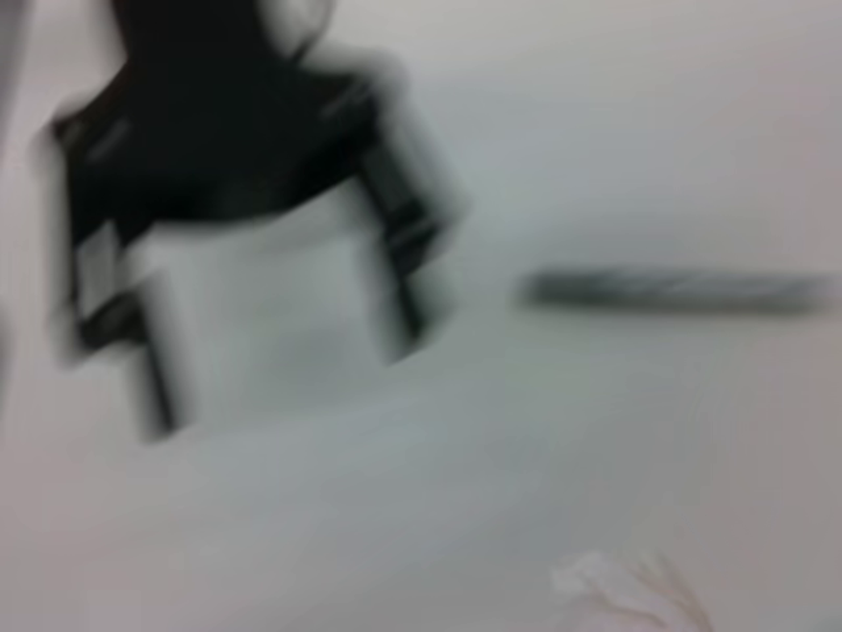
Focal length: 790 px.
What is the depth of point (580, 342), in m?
0.304
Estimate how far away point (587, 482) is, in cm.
27.4
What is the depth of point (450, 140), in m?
0.370
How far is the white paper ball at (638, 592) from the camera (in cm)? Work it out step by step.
Real size ≈ 4.3 cm
Edge pixels: (553, 592), (692, 592)
Size in pixels = 692 - 553 = 139 px
Depth = focal length · real size / size in pixels = 790 · 4.3 / 139 = 24.4 cm
